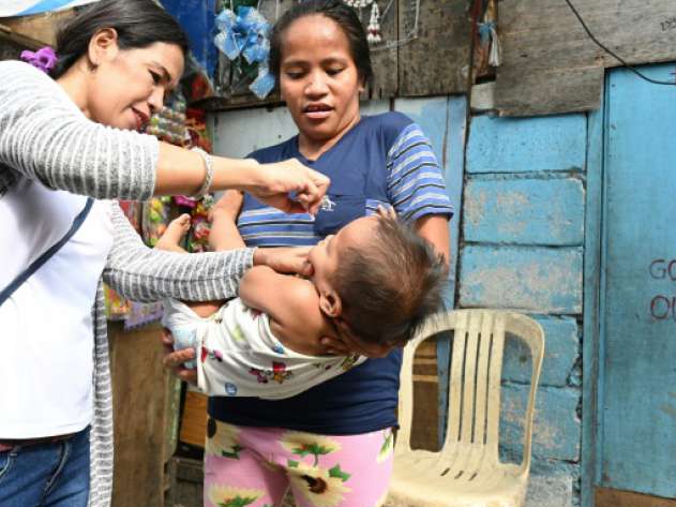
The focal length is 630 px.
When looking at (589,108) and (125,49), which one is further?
(589,108)

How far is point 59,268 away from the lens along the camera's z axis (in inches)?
44.5

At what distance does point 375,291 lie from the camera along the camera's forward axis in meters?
1.27

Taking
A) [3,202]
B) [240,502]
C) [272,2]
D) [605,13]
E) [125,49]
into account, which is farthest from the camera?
[272,2]

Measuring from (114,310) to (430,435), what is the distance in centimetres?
165

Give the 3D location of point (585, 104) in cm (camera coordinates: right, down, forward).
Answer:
(111, -67, 289)

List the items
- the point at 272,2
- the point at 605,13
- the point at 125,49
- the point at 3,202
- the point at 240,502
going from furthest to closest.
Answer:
the point at 272,2
the point at 605,13
the point at 240,502
the point at 125,49
the point at 3,202

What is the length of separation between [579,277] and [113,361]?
228 cm

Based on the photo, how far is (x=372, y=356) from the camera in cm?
134

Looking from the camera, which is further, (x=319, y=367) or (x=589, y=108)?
(x=589, y=108)

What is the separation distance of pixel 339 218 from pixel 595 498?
2163mm

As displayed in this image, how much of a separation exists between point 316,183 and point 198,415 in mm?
2708

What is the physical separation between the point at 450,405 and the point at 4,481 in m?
2.24

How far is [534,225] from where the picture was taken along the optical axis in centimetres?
299

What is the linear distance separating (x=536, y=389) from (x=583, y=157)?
1.06m

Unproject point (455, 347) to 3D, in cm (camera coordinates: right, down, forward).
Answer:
(55, 44, 301)

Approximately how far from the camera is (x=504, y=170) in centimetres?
307

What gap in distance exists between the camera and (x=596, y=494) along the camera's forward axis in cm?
289

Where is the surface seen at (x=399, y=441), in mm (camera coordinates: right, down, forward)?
(269, 832, 2828)

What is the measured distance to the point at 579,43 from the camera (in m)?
2.92

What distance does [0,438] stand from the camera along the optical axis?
1014mm

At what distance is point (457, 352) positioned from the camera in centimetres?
301
